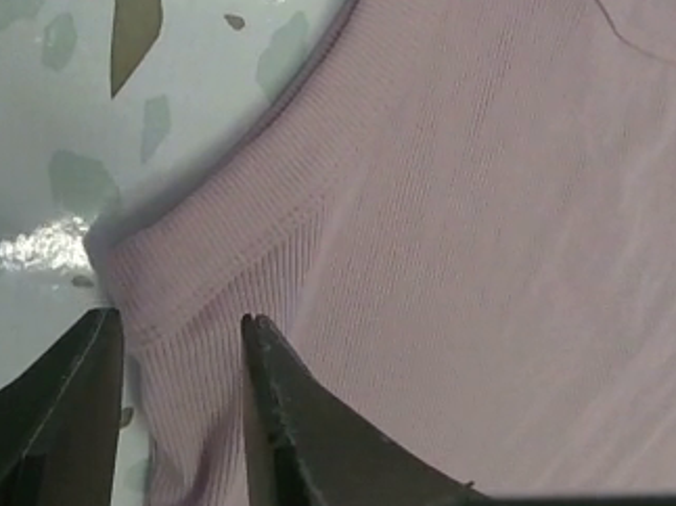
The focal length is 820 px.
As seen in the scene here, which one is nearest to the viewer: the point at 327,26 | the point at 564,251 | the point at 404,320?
the point at 327,26

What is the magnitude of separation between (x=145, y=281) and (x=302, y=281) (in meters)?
0.04

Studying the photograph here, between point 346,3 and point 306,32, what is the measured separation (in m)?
0.01

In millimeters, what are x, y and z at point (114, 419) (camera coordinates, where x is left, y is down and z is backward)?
(37, 27, -133)

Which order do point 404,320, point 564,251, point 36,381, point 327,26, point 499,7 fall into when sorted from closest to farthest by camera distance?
1. point 36,381
2. point 327,26
3. point 499,7
4. point 404,320
5. point 564,251

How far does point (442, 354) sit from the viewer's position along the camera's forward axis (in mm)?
253

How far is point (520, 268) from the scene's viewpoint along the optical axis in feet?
0.85

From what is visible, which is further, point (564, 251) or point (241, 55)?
point (564, 251)

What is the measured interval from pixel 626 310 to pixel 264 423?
22.9 centimetres

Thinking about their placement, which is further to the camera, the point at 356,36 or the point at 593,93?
the point at 593,93

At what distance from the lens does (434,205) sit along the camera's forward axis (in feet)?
0.75

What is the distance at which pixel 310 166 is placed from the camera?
198 millimetres

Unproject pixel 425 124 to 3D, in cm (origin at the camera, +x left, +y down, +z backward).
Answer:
(-2.2, -3.4, -21.6)

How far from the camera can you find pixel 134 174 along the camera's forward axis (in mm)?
175

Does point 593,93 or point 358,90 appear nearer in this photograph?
point 358,90

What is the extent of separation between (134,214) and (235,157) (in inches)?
1.05

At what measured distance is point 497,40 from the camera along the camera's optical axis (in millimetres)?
220

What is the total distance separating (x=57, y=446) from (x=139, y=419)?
0.12m

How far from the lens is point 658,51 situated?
0.26 metres

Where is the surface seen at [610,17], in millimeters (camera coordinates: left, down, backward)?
(-77, -68, -241)

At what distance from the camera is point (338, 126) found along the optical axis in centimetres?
19.7

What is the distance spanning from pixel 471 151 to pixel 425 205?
0.02 m

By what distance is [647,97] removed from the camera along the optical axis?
264 millimetres
